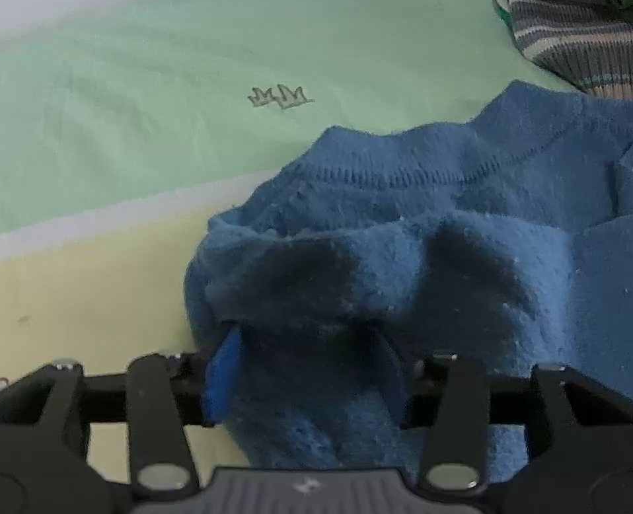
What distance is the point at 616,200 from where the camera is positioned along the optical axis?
7.48 inches

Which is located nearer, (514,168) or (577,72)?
(514,168)

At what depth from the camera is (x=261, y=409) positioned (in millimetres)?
147

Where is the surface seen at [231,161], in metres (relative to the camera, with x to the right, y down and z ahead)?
(-0.040, -0.045, 0.227)

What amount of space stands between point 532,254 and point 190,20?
0.271m

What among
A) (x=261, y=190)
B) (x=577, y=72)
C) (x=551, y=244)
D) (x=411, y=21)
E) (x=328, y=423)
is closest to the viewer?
(x=328, y=423)

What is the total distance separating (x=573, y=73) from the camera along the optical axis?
24.6 cm

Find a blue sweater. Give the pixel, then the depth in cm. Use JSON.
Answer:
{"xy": [495, 238], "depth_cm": 14.8}

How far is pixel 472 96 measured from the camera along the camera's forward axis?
249 millimetres

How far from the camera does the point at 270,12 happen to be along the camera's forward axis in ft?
0.988

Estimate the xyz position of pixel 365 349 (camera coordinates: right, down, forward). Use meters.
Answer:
(0.015, 0.028, 0.148)

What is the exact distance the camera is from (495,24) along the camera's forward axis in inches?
11.33

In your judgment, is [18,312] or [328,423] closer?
[328,423]

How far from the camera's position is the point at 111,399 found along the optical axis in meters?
0.091

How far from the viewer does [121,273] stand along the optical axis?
194mm

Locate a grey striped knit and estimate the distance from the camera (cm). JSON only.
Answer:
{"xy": [581, 46], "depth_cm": 23.8}

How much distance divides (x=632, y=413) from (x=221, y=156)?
8.03 inches

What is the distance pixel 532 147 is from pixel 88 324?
8.31 inches

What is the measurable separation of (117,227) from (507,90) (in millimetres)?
204
